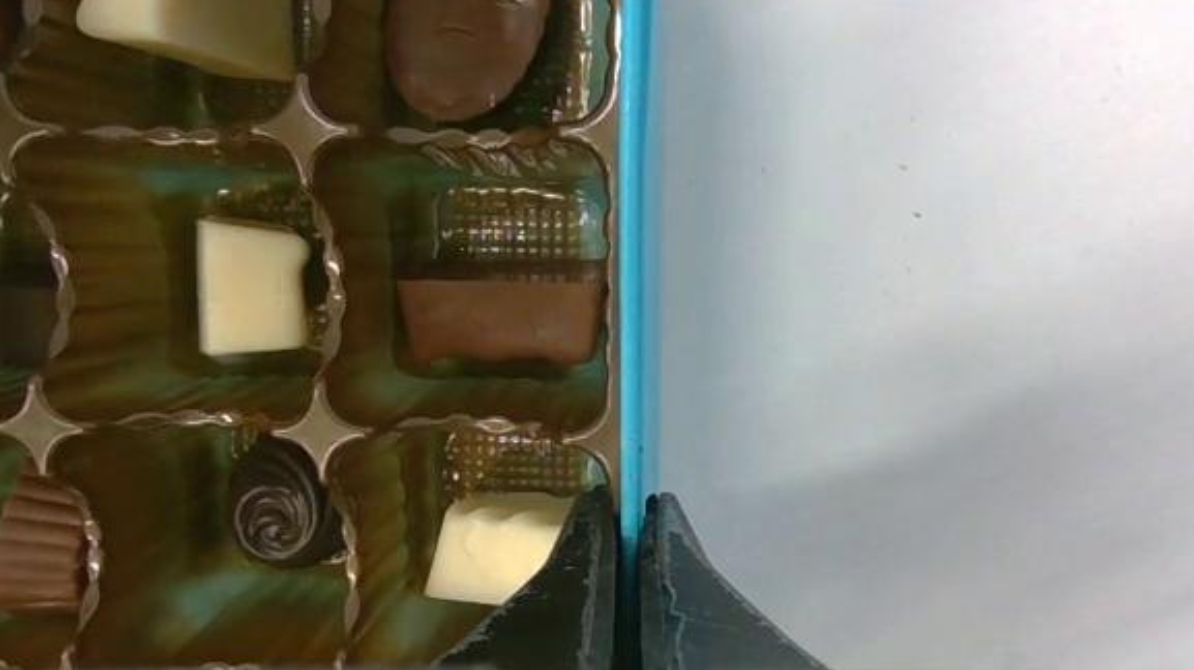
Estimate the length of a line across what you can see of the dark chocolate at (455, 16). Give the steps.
Actual span ≈ 2.7 cm
Edges: (387, 16), (545, 16)
Span in the image = 545 − 387 = 158 px
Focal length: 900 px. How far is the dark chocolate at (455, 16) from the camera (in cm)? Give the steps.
Distance = focal length × actual span / span in the image = 900 × 2.7 / 158 = 15.4 cm
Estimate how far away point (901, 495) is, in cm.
18.2
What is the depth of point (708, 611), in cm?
9.3
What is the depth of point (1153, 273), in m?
0.17
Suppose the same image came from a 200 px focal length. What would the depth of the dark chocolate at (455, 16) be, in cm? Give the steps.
Distance = focal length × actual span / span in the image = 200 × 2.7 / 158 = 3.4 cm
